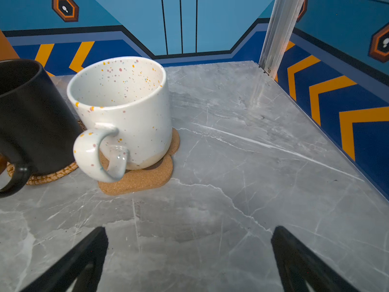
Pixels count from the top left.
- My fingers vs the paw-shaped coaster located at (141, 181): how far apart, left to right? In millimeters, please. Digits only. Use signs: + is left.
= 58
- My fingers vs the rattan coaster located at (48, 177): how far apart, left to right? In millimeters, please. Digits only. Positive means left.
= 172
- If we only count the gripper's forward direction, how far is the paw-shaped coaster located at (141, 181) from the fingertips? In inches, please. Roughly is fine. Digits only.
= 4
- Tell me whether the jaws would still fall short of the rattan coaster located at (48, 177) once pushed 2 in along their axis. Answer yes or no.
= Yes
